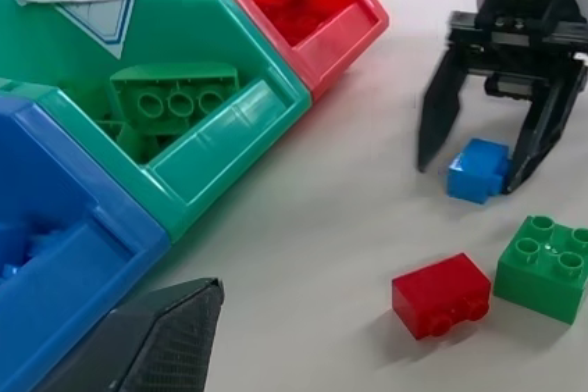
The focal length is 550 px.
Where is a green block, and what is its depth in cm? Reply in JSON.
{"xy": [548, 264], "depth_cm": 20.3}
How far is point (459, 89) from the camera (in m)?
0.296
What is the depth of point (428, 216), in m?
0.249
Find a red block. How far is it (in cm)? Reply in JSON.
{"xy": [441, 295], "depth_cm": 20.0}
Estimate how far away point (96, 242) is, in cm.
19.0
